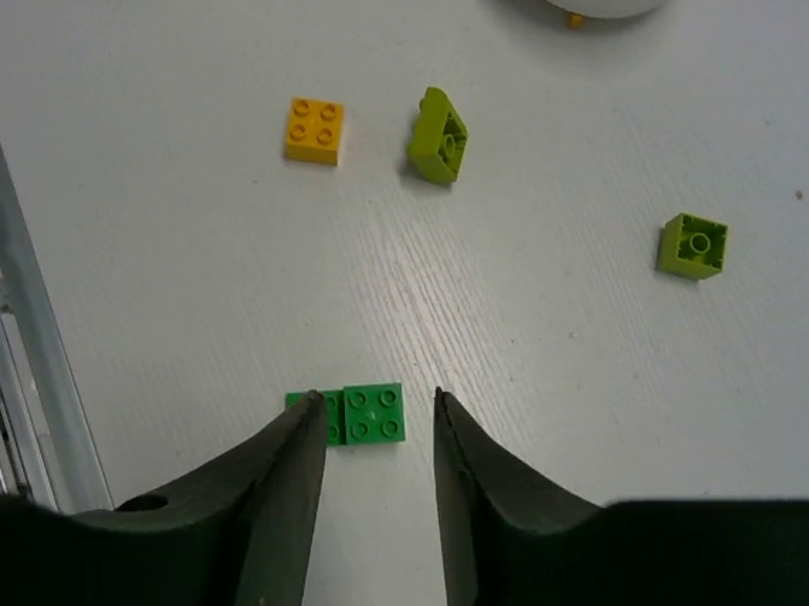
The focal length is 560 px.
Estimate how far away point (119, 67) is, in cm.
34.9
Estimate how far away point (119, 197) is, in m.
0.334
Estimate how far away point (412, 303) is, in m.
0.340
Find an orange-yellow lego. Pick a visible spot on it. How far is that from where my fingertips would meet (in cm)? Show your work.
Where the fingertips would meet: pixel (378, 405), depth ≈ 14.9 cm
Orange-yellow lego: pixel (314, 121), depth ≈ 33.5 cm
Forward = object depth − fingertip depth = 33.5 − 14.9 = 18.6 cm
Right of the fingertips ≈ -4.7 cm
Down from the fingertips ≈ -15.1 cm
Straight-line distance = √(forward² + right² + down²) = √(18.6² + (-4.7)² + (-15.1)²) = 24.4 cm
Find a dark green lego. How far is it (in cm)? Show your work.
Position in the image: (375, 413)
Edges: (371, 384), (376, 441)
Apparent size = √((376 − 371)² + (441 − 384)²) = 57 px
True size ≈ 3.0 cm
Distance from the camera = focal length × true size / apparent size = 560 × 3.0 / 57 = 29.5 cm
